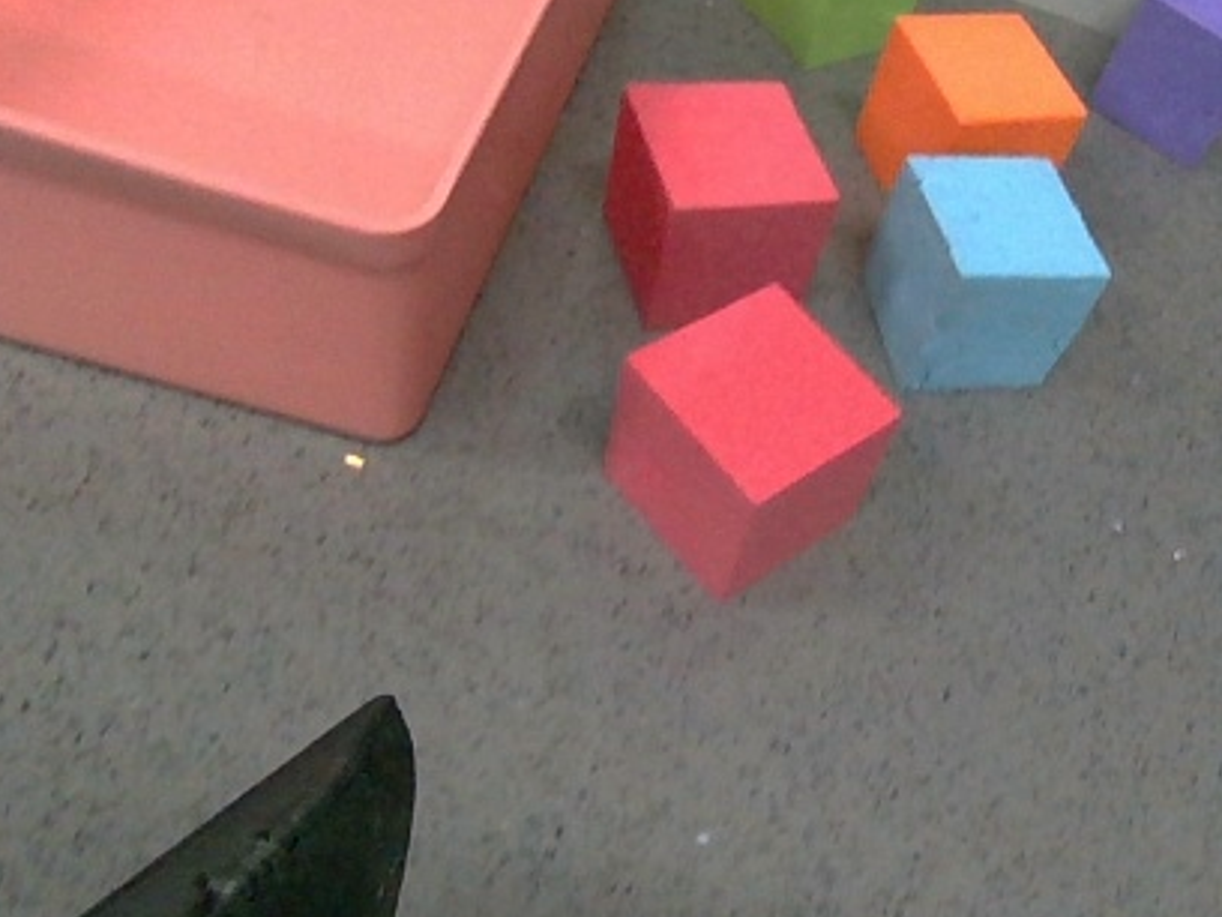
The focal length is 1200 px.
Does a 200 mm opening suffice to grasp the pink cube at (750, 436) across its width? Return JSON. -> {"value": true}
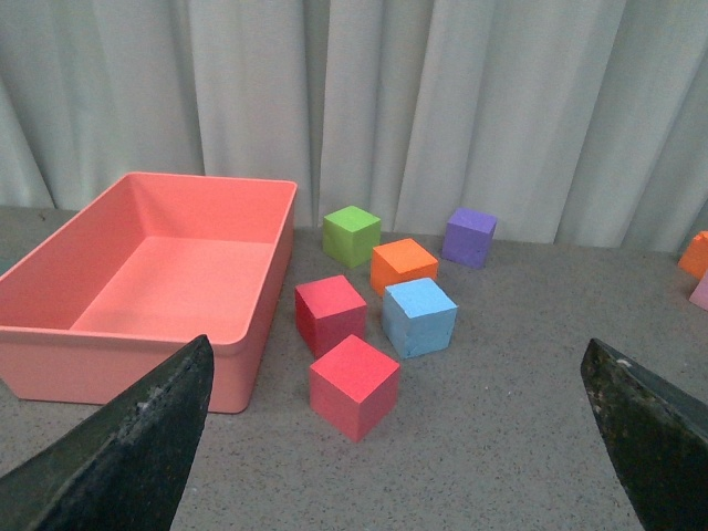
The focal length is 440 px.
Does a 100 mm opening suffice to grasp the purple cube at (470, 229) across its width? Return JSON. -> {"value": true}
